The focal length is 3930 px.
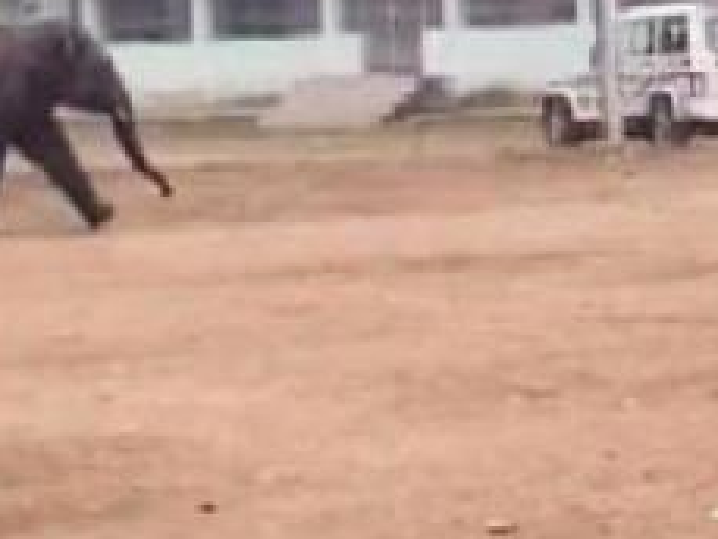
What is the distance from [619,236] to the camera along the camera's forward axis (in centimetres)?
2526

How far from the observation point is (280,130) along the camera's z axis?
2107 inches

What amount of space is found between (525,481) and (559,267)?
10123 millimetres

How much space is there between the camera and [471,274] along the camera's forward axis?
22.3m

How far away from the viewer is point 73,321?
19.8 meters

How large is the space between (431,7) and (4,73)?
30788 millimetres

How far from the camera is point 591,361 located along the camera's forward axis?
1639 cm

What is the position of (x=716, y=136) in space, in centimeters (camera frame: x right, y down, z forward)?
(381, -142, 4179)

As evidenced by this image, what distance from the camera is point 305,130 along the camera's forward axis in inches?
2084

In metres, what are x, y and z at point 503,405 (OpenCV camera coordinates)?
(0.54, 0.52, 14.85)

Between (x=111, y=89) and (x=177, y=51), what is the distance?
33018mm

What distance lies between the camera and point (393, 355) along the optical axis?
17.0 metres

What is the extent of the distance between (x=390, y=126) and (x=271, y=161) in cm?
1139

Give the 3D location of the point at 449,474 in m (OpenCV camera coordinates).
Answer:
(0.29, 0.66, 12.68)

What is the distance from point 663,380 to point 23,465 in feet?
10.9

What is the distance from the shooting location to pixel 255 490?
40.8ft

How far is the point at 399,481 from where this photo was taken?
12560 millimetres

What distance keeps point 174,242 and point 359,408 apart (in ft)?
39.8
